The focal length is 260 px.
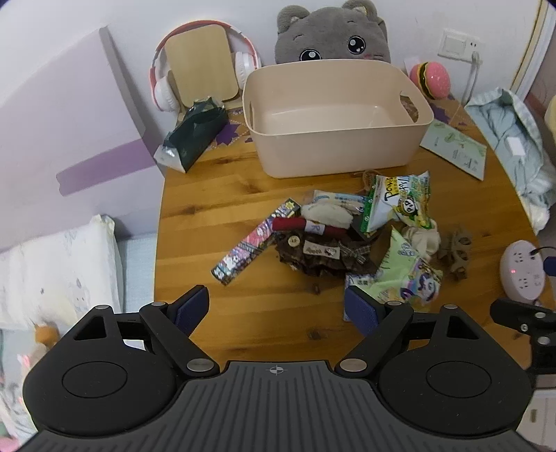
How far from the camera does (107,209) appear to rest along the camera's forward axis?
713 millimetres

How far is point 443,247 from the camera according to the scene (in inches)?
13.41

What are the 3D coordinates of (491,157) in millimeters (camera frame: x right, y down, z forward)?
(490, -163, 427)

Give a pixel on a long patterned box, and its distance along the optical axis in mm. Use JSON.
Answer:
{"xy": [255, 242], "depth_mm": 370}

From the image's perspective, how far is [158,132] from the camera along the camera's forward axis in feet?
2.104

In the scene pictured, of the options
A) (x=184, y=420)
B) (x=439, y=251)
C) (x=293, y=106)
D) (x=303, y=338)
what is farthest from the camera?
(x=293, y=106)

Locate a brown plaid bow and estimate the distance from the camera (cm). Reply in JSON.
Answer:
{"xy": [323, 256], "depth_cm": 33.2}

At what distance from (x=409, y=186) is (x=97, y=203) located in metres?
0.832

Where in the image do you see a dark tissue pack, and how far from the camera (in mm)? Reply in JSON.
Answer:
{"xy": [195, 134], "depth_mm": 464}

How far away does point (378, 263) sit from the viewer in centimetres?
35.9

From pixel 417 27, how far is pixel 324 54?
0.924ft

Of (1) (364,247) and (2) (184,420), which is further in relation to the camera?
(1) (364,247)

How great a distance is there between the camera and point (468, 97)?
0.578 m

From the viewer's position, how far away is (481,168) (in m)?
0.412

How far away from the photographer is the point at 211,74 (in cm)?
47.9

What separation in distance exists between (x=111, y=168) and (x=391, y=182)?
66.4 cm

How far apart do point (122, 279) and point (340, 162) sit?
0.795 meters

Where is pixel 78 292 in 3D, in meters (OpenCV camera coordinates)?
(-0.678, 0.215, 0.678)

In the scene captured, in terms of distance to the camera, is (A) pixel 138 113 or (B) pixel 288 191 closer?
(B) pixel 288 191

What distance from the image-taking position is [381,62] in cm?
40.5
